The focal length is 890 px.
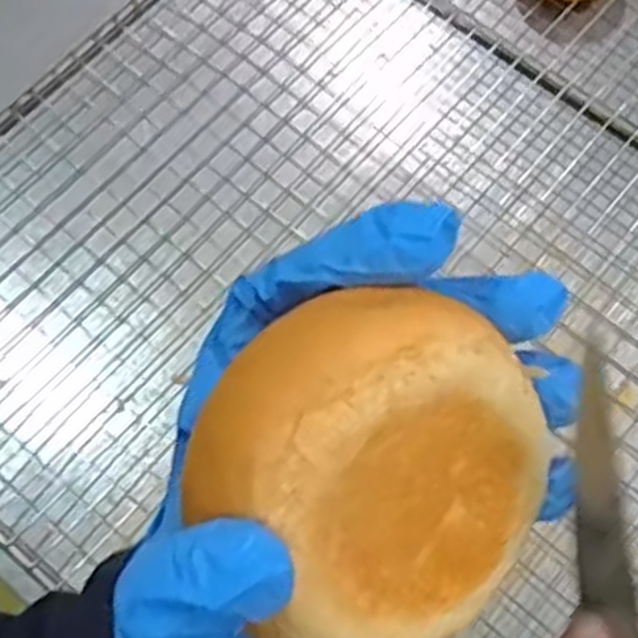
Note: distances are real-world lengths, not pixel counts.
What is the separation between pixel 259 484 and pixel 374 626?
43mm

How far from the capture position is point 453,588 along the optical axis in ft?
0.606

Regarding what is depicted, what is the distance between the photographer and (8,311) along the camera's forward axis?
0.583 metres

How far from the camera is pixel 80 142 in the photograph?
24.69 inches

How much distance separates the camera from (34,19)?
66.7 centimetres

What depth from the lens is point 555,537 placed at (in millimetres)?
482

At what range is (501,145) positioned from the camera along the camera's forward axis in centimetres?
58.9

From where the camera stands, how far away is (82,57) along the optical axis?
2.130 ft

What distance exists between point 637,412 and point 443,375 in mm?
382

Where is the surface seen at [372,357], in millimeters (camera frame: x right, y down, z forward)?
(10, 7, 164)

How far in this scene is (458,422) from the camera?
175mm

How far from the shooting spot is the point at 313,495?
0.159 metres

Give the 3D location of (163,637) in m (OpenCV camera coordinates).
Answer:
(-0.027, 0.056, 0.158)

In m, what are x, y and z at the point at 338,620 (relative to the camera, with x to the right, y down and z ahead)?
(0.004, 0.059, 0.171)

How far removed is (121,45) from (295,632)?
1.831 ft

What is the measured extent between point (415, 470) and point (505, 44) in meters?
0.508
